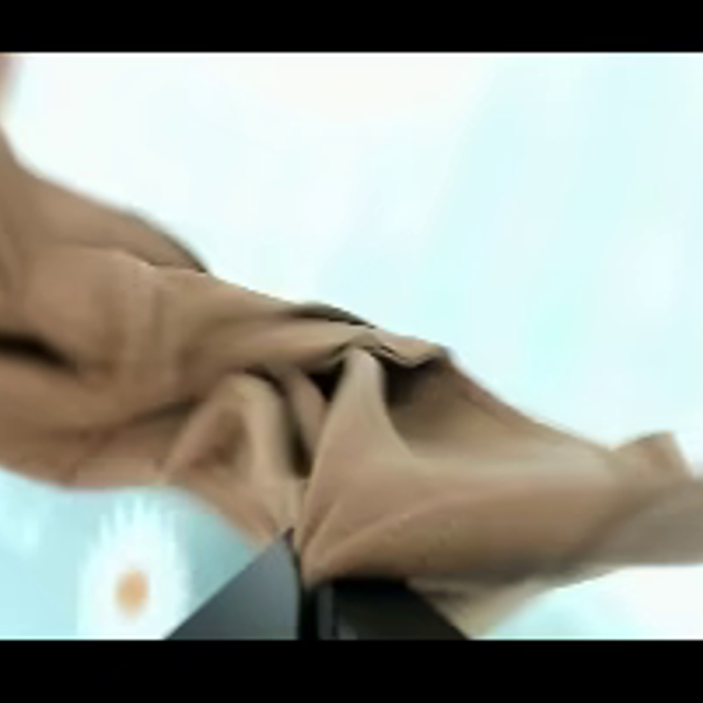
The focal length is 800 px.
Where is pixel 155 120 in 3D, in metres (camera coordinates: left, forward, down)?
(0.140, 0.575, -0.165)

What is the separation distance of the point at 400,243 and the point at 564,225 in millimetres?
107

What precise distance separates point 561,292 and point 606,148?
8.5cm

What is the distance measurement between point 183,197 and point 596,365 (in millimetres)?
299

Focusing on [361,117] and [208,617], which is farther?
[361,117]

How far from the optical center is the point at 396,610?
14.1 cm

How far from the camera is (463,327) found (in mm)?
513

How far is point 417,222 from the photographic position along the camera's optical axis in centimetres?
53.8

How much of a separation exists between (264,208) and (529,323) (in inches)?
7.75

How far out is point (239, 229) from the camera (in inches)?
21.85

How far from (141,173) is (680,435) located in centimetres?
39.1

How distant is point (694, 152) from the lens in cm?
45.5

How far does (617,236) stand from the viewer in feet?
1.556

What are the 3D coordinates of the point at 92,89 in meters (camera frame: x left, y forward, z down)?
(0.189, 0.585, -0.191)

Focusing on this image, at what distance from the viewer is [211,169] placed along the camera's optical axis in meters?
0.564

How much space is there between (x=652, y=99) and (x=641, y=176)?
42mm

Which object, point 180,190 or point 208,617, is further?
point 180,190

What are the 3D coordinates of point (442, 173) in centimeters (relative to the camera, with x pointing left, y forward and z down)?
(-5.9, 53.3, -11.6)

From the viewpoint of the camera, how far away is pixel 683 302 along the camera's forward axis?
17.83 inches

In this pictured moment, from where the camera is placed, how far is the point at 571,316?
0.482 metres

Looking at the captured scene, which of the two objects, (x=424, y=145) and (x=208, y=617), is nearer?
(x=208, y=617)
